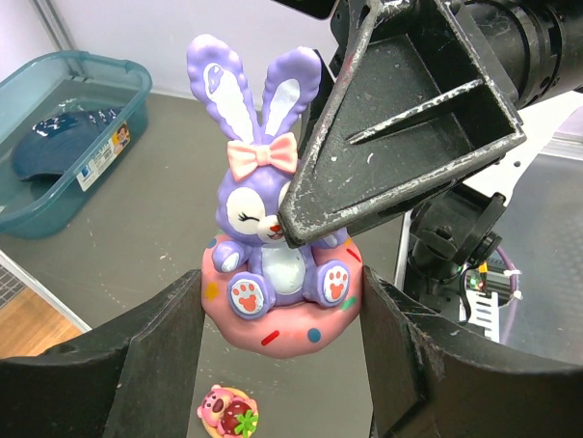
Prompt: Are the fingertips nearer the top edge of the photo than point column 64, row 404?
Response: yes

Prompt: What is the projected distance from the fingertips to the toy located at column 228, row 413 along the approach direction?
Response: 17 mm

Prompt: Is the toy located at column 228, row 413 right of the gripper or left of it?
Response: left

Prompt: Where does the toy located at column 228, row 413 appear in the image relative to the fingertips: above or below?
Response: below

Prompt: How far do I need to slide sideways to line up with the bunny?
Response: right 1 mm

